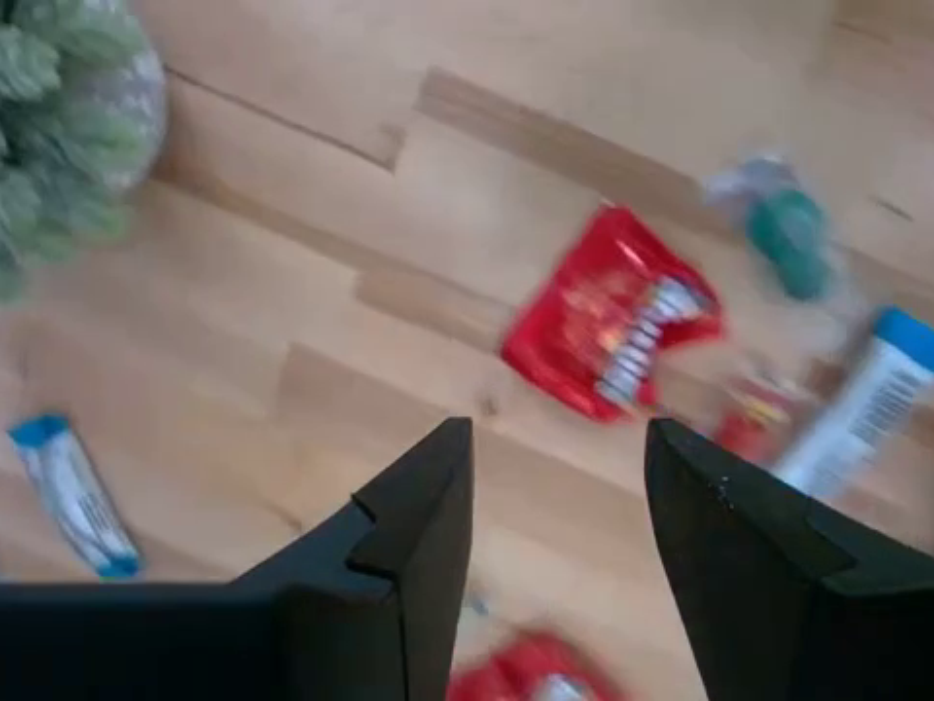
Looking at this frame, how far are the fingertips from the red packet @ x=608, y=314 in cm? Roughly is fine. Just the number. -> 15
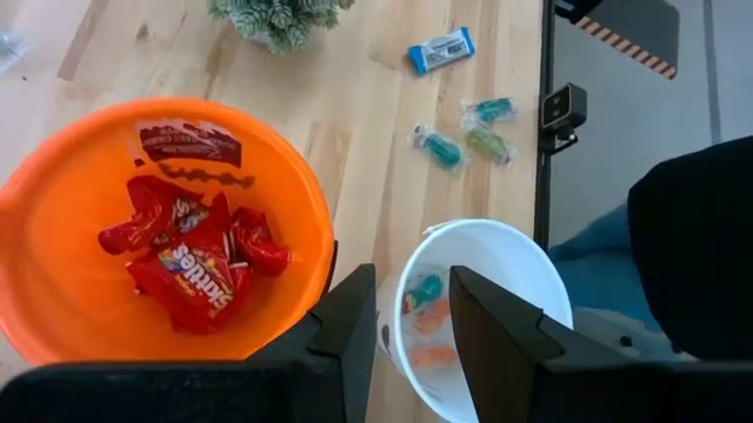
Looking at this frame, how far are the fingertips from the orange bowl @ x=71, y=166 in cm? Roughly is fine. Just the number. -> 21
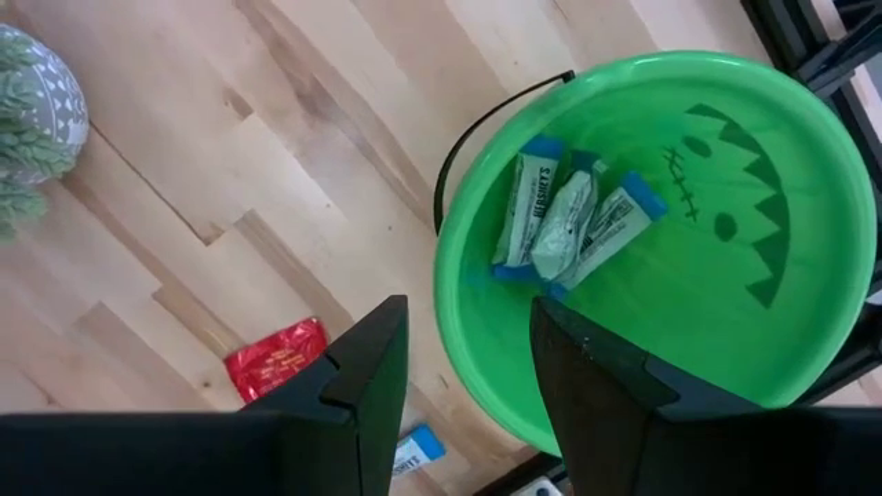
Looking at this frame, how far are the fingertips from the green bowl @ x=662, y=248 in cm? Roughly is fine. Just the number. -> 21
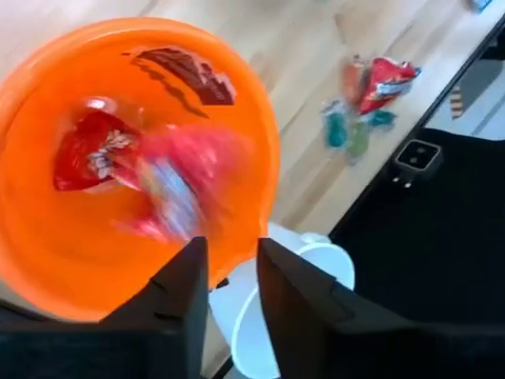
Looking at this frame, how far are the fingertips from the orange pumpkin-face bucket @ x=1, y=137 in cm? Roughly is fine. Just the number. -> 11
